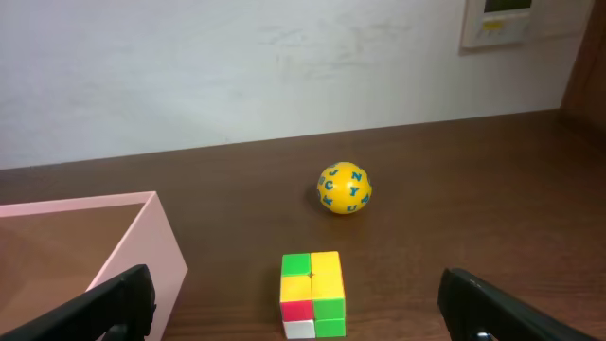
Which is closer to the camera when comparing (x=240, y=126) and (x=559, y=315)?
(x=559, y=315)

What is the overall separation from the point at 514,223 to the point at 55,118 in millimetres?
775

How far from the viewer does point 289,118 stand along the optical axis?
0.613m

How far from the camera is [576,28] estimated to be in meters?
0.555

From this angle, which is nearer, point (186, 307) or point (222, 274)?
point (186, 307)

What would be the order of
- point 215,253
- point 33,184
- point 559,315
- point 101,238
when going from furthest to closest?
point 33,184
point 215,253
point 101,238
point 559,315

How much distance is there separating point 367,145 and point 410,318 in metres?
0.349

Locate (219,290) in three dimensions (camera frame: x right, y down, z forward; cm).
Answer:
(-8.1, 12.1, 30.7)

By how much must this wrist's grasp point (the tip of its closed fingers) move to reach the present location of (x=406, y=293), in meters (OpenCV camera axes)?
(0.099, 0.080, 0.189)

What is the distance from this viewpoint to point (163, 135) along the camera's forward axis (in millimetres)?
616

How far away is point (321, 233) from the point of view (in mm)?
367

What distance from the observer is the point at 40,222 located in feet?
0.971

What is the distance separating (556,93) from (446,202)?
441mm

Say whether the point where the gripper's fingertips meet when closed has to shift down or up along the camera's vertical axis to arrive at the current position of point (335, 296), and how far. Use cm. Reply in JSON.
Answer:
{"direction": "down", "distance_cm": 6.0}

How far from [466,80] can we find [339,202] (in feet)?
1.371

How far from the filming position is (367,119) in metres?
0.621

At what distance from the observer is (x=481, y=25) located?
1.772 ft

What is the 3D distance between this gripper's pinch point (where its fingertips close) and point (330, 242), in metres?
0.265

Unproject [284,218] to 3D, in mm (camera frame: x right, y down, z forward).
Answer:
(-20, 64, 400)

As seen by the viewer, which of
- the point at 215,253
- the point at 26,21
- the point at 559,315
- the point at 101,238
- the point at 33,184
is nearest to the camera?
the point at 559,315

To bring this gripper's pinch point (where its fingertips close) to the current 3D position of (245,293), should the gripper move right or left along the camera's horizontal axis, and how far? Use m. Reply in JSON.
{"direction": "left", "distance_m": 0.054}

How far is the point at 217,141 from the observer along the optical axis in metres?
0.627

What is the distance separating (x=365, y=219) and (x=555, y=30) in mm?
525

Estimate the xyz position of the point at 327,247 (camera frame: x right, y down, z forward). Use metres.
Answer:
(0.030, 0.088, 0.346)

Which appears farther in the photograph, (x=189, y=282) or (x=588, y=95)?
(x=588, y=95)

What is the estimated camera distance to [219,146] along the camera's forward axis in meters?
0.623

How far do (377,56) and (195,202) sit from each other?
1.329ft
